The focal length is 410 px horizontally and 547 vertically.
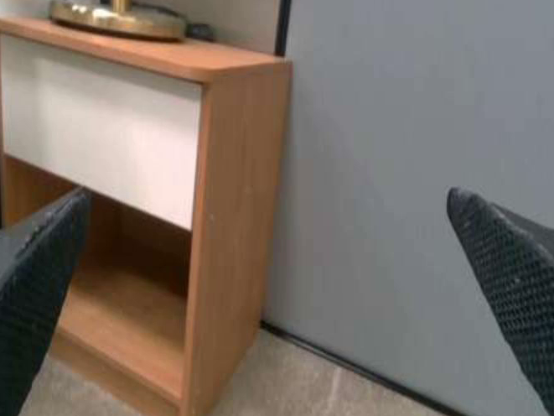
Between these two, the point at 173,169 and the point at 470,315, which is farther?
the point at 470,315

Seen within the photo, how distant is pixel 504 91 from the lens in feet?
2.197

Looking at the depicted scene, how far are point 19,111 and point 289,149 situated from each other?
474 mm

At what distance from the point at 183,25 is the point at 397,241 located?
19.05 inches

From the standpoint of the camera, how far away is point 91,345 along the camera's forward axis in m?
0.649

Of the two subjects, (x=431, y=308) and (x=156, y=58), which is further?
(x=431, y=308)

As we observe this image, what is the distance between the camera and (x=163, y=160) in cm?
53.6

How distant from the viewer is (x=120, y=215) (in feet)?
2.992

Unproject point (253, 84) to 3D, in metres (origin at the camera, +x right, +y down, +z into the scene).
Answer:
(-0.038, -0.139, 0.607)

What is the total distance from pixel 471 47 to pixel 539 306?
2.169 feet

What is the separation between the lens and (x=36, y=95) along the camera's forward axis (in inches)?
22.88

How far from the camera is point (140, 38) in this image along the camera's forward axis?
0.634 metres

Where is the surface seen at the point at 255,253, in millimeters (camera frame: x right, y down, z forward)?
(-45, 65, 771)

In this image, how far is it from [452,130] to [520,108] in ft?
0.322

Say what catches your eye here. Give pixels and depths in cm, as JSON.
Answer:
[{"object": "wooden nightstand", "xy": [150, 142], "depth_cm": 53.6}]

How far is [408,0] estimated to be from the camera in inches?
26.75

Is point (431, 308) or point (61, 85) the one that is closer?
point (61, 85)

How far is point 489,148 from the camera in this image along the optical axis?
69.4 cm
